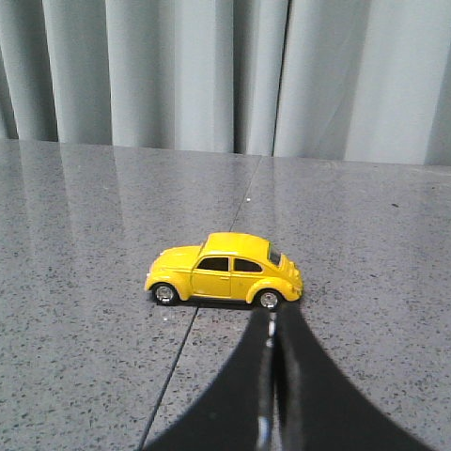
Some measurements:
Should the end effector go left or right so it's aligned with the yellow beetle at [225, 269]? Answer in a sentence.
To line up with the yellow beetle at [225, 269], the gripper must shift left.
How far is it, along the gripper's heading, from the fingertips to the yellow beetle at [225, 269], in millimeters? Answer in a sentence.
The approach depth from the fingertips to the yellow beetle at [225, 269] is about 171 mm.
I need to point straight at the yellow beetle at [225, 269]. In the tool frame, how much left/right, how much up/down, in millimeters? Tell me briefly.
Shift 34 mm left and 68 mm down.
